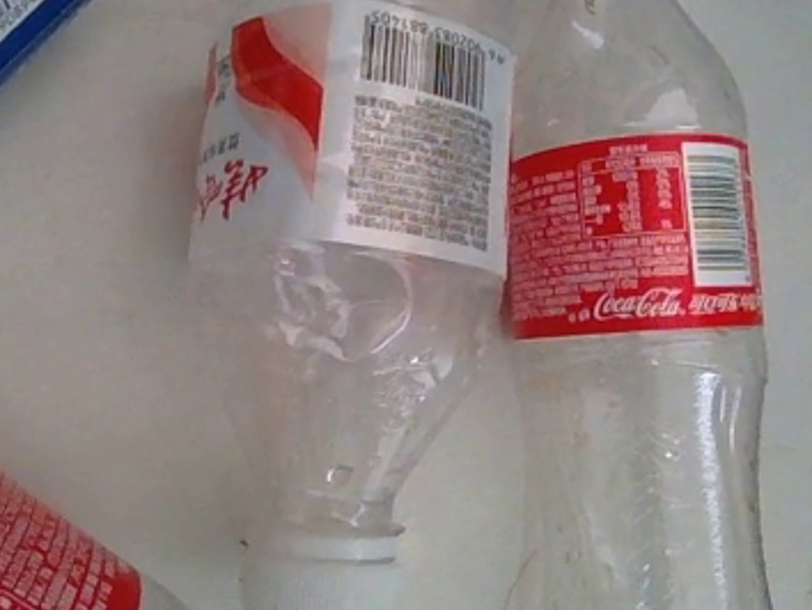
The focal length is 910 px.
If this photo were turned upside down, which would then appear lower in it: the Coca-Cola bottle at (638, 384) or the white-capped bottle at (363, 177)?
the white-capped bottle

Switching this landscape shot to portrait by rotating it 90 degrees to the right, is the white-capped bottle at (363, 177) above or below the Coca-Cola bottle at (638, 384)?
above

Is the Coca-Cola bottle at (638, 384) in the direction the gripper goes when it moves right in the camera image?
yes

